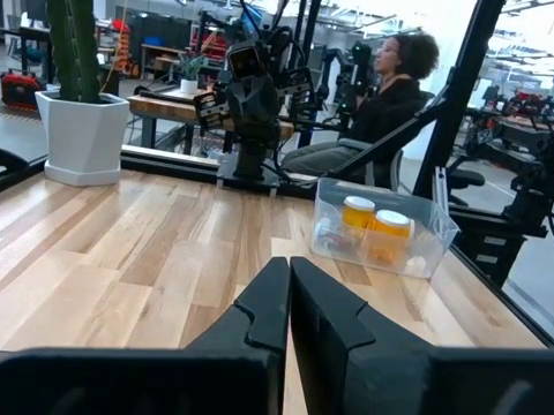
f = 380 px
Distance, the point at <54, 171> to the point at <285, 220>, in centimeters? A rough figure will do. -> Somewhere around 40cm.
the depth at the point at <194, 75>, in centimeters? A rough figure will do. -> That's 241cm.
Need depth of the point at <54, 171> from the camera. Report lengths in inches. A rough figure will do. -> 24in or so.
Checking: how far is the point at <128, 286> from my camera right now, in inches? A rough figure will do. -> 16in.
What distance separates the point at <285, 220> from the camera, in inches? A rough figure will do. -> 26in or so.
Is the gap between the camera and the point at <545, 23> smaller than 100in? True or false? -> false
